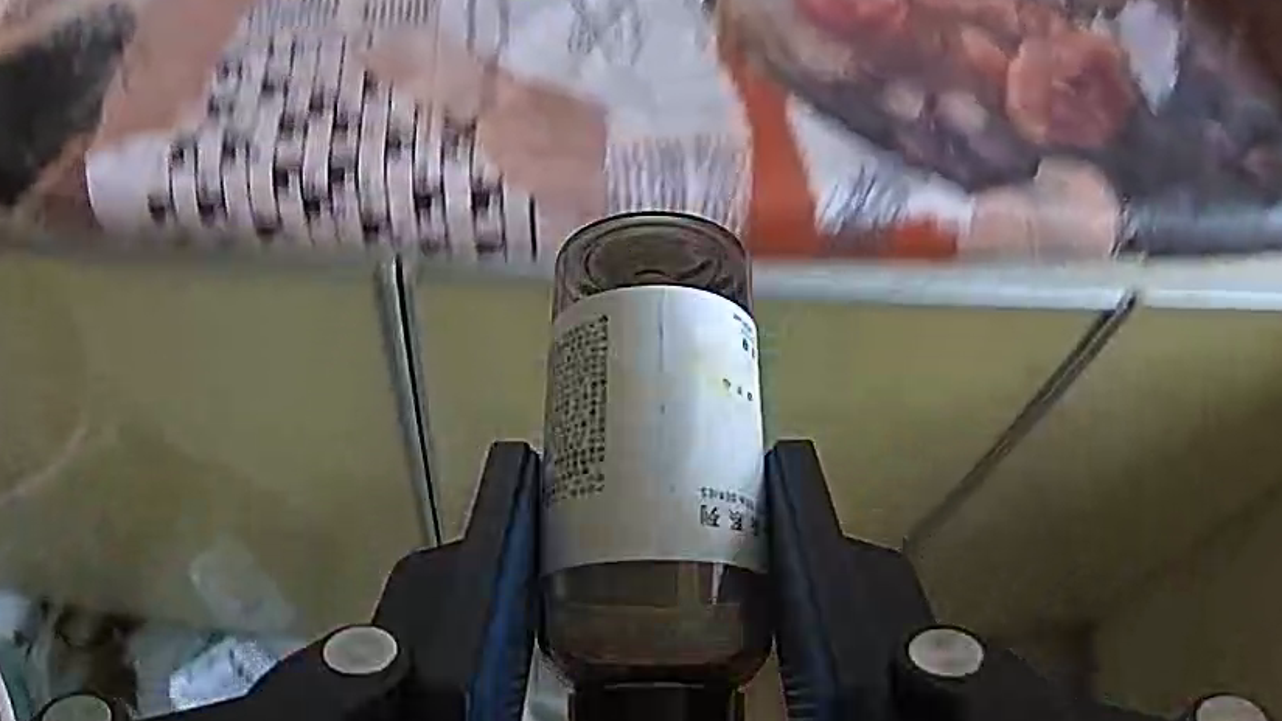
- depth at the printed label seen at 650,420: 101 mm
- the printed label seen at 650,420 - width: 24 mm
